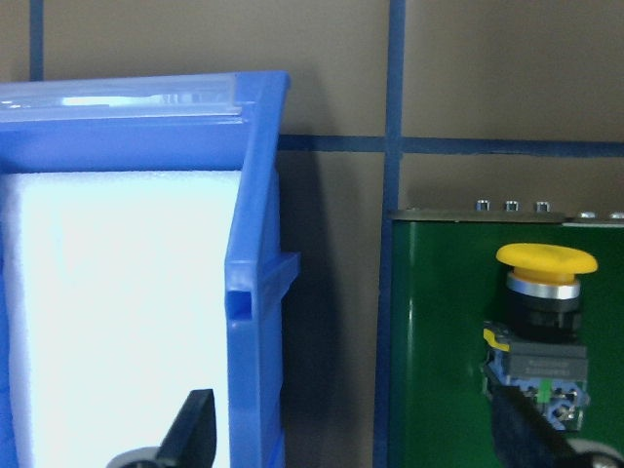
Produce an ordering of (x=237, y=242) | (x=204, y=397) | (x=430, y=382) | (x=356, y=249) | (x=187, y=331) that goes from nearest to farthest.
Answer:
(x=204, y=397) < (x=237, y=242) < (x=430, y=382) < (x=187, y=331) < (x=356, y=249)

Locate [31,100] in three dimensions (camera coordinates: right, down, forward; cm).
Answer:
(-15.3, -7.3, 24.3)

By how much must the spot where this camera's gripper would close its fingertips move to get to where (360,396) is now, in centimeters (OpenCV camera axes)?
(1.7, 4.7, 13.4)

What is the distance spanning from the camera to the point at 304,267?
292 millimetres

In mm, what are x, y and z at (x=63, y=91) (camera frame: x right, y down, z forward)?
(-137, -79, 246)

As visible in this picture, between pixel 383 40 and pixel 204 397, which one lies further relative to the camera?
pixel 383 40

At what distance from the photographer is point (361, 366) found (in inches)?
11.52

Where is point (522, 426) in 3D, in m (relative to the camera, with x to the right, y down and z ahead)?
(0.056, 0.052, 0.122)

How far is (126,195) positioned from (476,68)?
0.740 feet

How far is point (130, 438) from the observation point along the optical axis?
0.896 feet

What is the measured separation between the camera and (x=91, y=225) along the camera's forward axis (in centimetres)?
27.1

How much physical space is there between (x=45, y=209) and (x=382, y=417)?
0.813ft

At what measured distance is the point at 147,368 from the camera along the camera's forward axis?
0.271m

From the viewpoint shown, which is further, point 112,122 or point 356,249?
point 356,249

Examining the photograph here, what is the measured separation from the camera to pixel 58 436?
10.91 inches

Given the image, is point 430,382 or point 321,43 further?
point 321,43

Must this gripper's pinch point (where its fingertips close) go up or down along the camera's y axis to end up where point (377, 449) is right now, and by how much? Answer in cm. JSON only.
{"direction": "down", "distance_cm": 8.2}

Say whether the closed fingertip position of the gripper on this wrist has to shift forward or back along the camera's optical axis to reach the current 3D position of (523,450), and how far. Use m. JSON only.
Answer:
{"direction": "back", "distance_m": 0.038}

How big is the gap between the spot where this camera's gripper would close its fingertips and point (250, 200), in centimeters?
8.2

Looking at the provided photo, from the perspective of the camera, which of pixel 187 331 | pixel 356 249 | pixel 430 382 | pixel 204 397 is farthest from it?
pixel 356 249

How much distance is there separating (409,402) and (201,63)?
23.7 cm

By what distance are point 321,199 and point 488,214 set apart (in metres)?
0.110

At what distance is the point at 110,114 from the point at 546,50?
254 millimetres

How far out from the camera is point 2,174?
10.90 inches

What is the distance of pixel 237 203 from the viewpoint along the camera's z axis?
6.93 inches

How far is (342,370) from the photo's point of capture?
294 millimetres

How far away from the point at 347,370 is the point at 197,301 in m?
0.106
